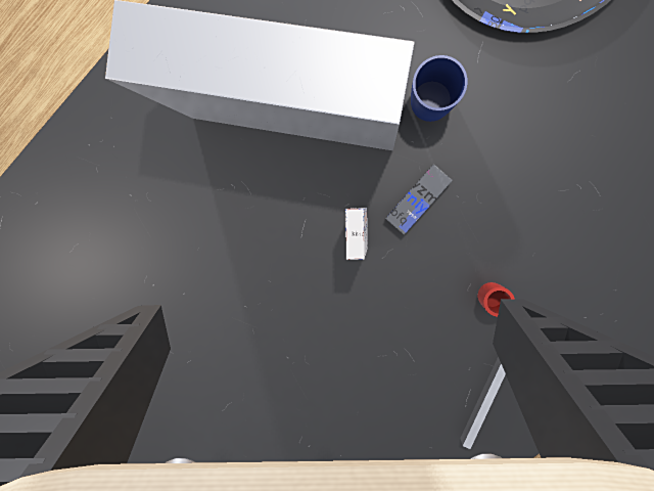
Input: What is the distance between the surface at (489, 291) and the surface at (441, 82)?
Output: About 9.4in
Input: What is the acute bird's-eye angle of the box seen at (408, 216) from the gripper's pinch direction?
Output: About 48°
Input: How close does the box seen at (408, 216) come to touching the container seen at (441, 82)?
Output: About 1.9in
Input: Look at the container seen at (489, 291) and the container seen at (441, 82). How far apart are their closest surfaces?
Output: About 7.7in
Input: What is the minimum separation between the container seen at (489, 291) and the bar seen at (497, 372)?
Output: About 1.8in
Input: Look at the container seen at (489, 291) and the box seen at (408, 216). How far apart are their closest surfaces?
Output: About 4.3in
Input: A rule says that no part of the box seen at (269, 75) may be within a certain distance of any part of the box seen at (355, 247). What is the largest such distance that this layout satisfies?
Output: About 2.8in
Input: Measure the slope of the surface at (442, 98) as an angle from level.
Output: About 0°
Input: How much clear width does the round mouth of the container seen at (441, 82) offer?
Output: About 1.9in
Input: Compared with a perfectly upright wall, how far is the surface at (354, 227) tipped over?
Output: About 90°
